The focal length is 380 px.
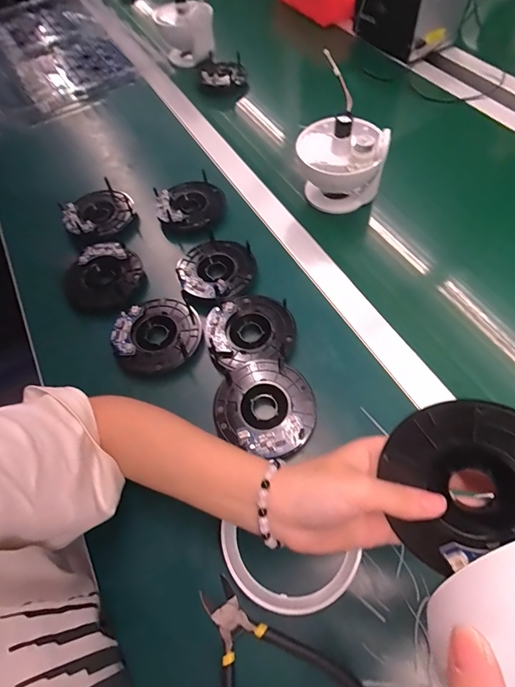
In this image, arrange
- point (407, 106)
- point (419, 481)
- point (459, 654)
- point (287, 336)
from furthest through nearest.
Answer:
point (407, 106) → point (287, 336) → point (419, 481) → point (459, 654)

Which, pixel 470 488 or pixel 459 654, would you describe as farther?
pixel 470 488

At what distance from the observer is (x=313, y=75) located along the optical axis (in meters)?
1.190

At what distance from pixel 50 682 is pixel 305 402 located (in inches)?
10.87

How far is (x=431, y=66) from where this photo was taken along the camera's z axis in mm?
745

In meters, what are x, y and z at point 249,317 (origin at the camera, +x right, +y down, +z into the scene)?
(-0.009, -0.031, 0.451)

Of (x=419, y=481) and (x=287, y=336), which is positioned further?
(x=287, y=336)

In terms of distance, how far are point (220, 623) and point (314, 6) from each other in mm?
1216

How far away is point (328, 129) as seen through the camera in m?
0.549

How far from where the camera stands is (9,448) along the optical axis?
0.244 metres

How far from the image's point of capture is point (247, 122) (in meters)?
0.844

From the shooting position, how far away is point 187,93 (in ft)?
2.840

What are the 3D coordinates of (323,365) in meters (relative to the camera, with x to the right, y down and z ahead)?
(0.076, 0.025, 0.438)

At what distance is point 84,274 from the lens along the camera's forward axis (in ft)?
1.653

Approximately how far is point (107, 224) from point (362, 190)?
374 mm

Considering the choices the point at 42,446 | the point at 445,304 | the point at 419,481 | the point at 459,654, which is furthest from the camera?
the point at 445,304

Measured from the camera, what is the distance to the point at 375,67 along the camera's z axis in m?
0.788

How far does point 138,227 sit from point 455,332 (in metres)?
0.536

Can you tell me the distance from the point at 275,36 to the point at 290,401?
120.6cm

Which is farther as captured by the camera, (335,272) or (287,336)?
(335,272)

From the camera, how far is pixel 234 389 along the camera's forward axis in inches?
15.76

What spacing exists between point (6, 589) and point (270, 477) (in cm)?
17.1

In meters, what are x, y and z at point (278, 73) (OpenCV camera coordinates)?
(0.067, -0.859, 1.211)
